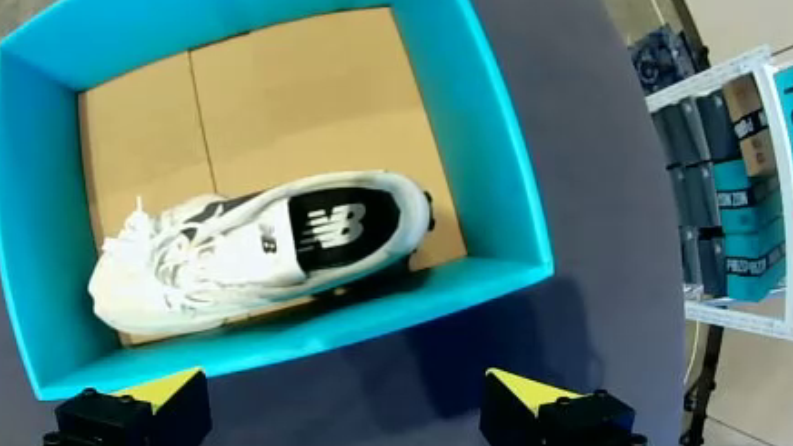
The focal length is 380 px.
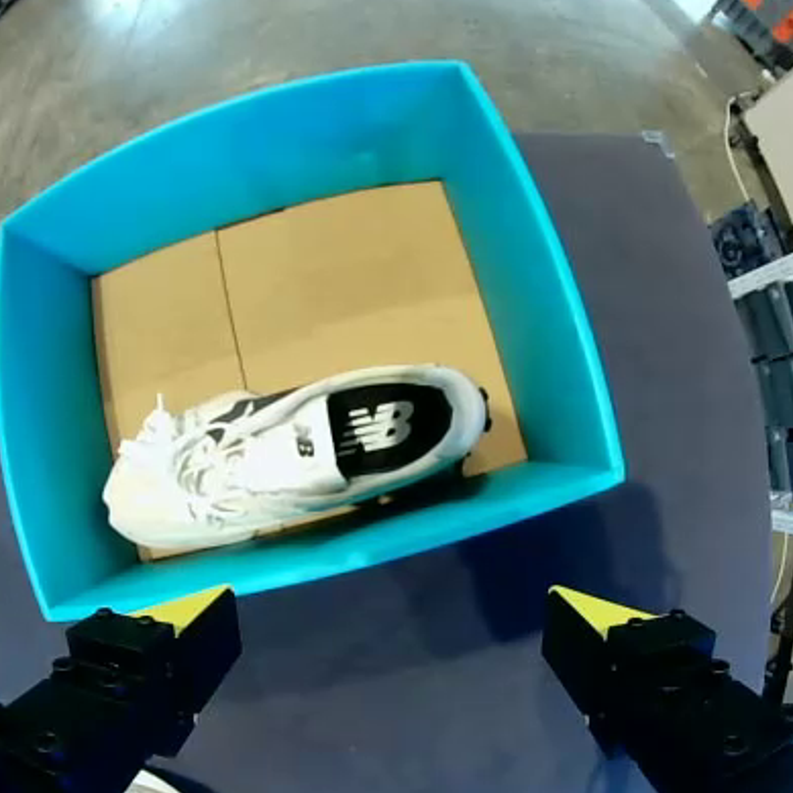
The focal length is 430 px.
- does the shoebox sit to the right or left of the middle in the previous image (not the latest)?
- Left.
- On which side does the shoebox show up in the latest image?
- Left.
